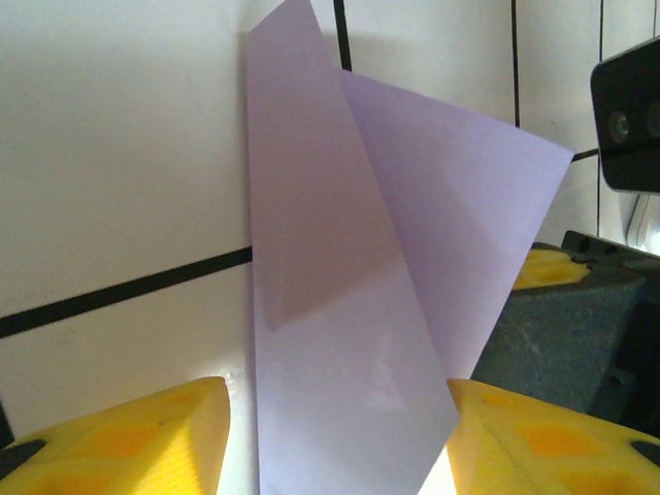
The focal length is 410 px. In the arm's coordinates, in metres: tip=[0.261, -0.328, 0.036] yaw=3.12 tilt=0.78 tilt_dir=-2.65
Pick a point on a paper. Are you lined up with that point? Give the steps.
Paper: pixel (356, 413)
Where the gripper would land, going straight down: (328, 395)
Offset right in the image ≈ 0.004 m
Offset up in the image ≈ -0.004 m
Image right, in the arm's axes = (cos(yaw), sin(yaw)) = (cos(3.12), sin(3.12)) = (-1.000, 0.022)
Image up, in the arm's axes = (-sin(yaw), cos(yaw)) = (-0.022, -1.000)
Move = offset right × image right + offset up × image up = 0.004 × (-1.000, 0.022) + (-0.004) × (-0.022, -1.000) = (-0.004, 0.004) m
New position = tip + move = (0.261, -0.328) + (-0.004, 0.004) = (0.257, -0.324) m
Distance to move = √((-0.004)² + 0.004²) = 0.006 m
Lined up (within 0.02 m)? 0.006 < 0.02, so yes
